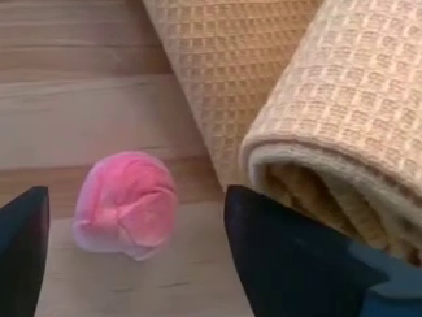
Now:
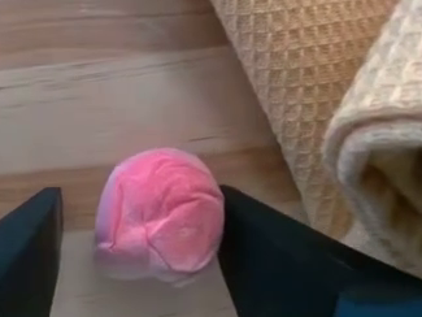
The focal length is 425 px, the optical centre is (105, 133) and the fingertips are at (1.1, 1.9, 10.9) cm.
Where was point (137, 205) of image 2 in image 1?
[112, 192]
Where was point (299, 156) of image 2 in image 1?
[223, 165]
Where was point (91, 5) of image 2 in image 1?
[66, 36]
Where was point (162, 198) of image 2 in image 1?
[132, 188]
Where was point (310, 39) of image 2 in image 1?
[233, 75]
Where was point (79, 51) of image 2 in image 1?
[55, 72]
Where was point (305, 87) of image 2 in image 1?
[229, 111]
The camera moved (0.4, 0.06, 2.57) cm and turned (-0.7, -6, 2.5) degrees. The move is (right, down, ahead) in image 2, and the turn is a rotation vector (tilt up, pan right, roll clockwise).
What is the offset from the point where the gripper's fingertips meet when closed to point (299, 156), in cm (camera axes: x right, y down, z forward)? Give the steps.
In image 1: (223, 165)
Lens distortion: small
Without the rotation = (223, 165) rotated by (0.7, 6, -2.5) degrees = (274, 154)
Shift in x = 274 − 299 = -25 px
Pixels from centre = 274 − 105 = 169 px
Depth = (focal length × move right − pixels from centre × move ahead) / shift = (425 × 0.4 − 169 × 2.57) / (-25) = (170 − 434.33) / (-25) = -264.33 / (-25) = 10.6 cm
Right of the camera = (x − centre x) × depth / focal length = (299 − 105) × 10.6 / 425 = 4.8 cm
Down from the camera = (y − centre y) × depth / focal length = (156 − 133) × 10.6 / 425 = 0.6 cm
Offset = (right, down, depth) − fingertips = (4.8, 0.6, 10.6) − (1.1, 1.9, 10.9) = (3.7, -1.3, -0.3) cm
Between the fingers? maybe
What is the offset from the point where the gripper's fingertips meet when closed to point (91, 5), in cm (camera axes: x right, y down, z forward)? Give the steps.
In image 1: (66, 36)
Lens distortion: small
Without the rotation = (66, 36) rotated by (0.7, 6, -2.5) degrees = (106, 32)
Shift in y = 32 − 5 = 27 px
Pixels from centre = 32 − 133 = -101 px
Depth = (focal length × move down − pixels from centre × move ahead) / shift = (425 × 0.06 − (-101) × 2.57) / 27 = (25.5 − (-259.57)) / 27 = 285.07 / 27 = 10.6 cm
Right of the camera = (x − centre x) × depth / focal length = (91 − 105) × 10.6 / 425 = -0.3 cm
Down from the camera = (y − centre y) × depth / focal length = (5 − 133) × 10.6 / 425 = -3.2 cm
Offset = (right, down, depth) − fingertips = (-0.3, -3.2, 10.6) − (1.1, 1.9, 10.9) = (-1.4, -5.1, -0.3) cm
Between the fingers? no
